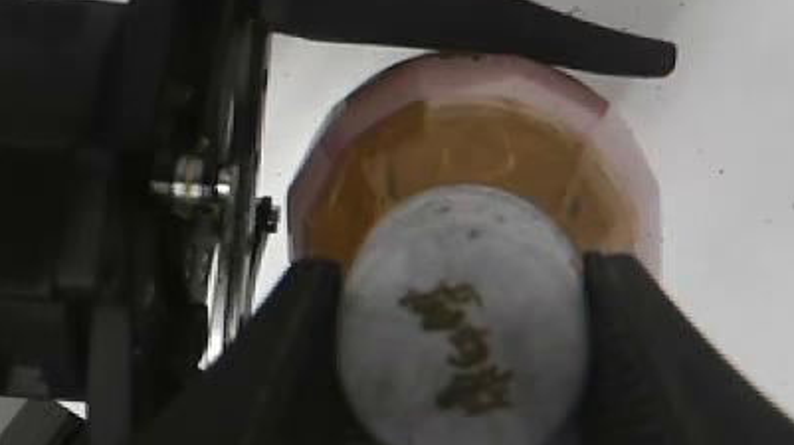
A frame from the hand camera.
Where is the small round grey-white cap at (466, 327) relative to my fingertips, in my own frame?
0.0 cm left, 1.0 cm up, 1.3 cm back
